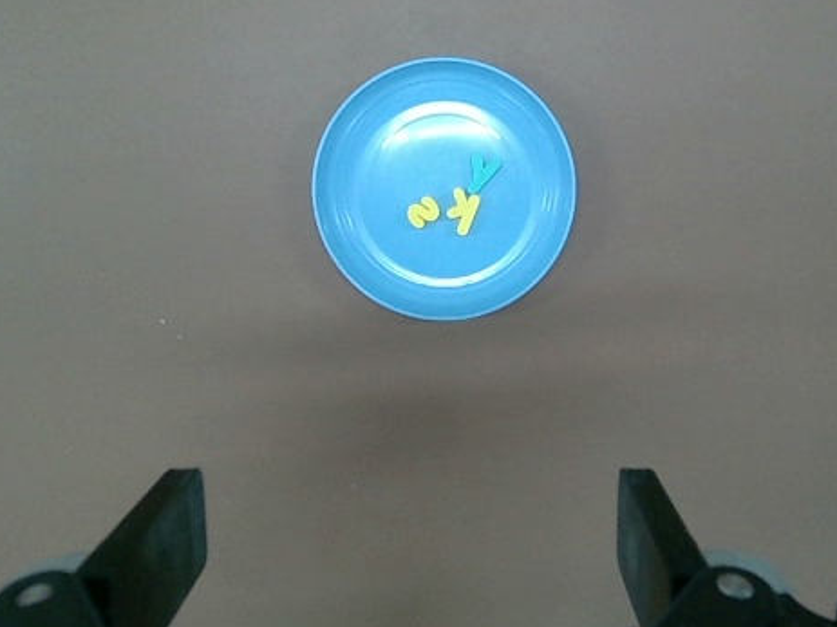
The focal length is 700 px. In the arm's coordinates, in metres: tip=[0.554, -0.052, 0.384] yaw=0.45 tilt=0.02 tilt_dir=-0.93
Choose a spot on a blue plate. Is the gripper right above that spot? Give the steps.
Blue plate: pixel (445, 176)
Spot straight below the gripper: (443, 246)
Gap right in the image ≈ 0.003 m
Gap up in the image ≈ 0.054 m
Image right, in the arm's axes = (cos(yaw), sin(yaw)) = (cos(0.45), sin(0.45)) = (0.900, 0.435)
Image up, in the arm's axes = (-sin(yaw), cos(yaw)) = (-0.435, 0.900)
Move = gap right × image right + gap up × image up = 0.003 × (0.900, 0.435) + 0.054 × (-0.435, 0.900) = (-0.021, 0.050) m
New position = tip + move = (0.554, -0.052) + (-0.021, 0.050) = (0.533, -0.002) m
Distance to move = √((-0.021)² + 0.050²) = 0.054 m
Lined up (within 0.02 m)? 0.054 ≥ 0.02, so no
